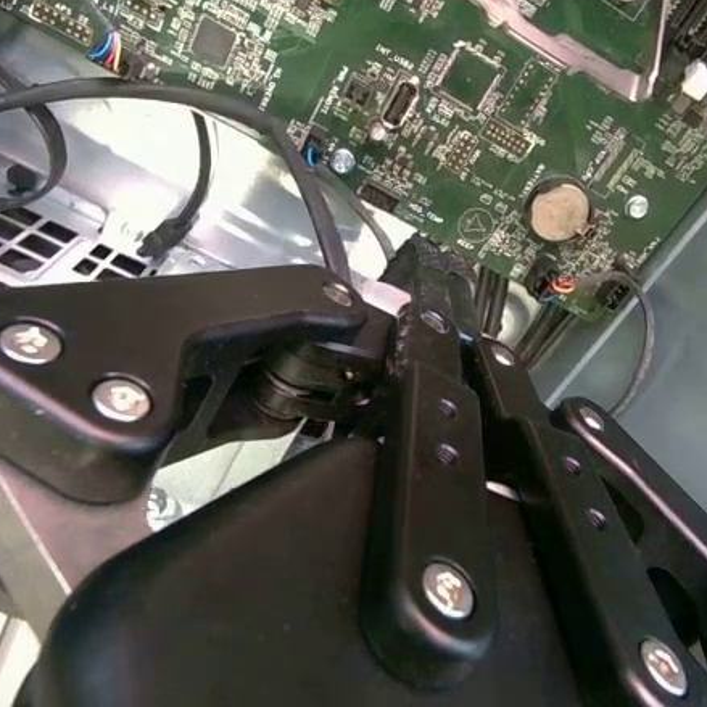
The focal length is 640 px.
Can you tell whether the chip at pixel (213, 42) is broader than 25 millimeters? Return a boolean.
False

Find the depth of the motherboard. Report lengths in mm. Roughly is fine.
201 millimeters

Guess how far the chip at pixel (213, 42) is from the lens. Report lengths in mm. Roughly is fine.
194 millimeters

